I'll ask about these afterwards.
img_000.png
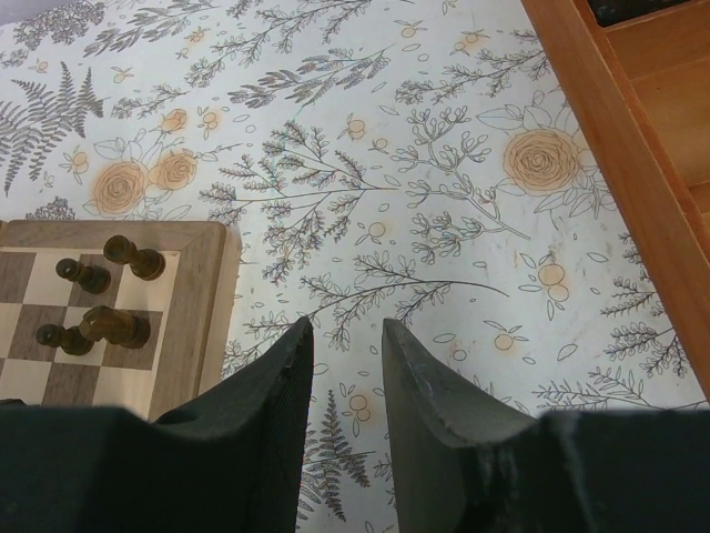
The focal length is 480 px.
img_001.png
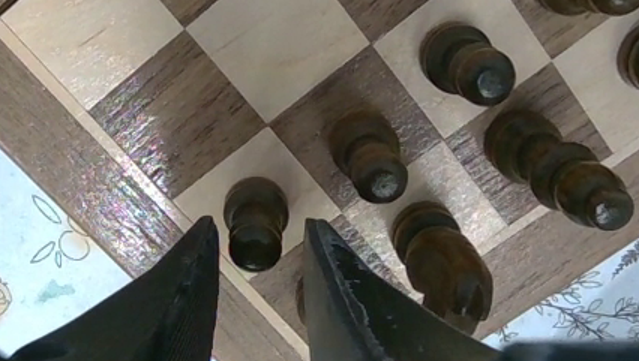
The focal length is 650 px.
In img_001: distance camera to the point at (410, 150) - 160mm
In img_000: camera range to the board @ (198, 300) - 249mm
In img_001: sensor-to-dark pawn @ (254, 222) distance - 146mm
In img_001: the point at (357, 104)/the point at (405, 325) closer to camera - the point at (405, 325)
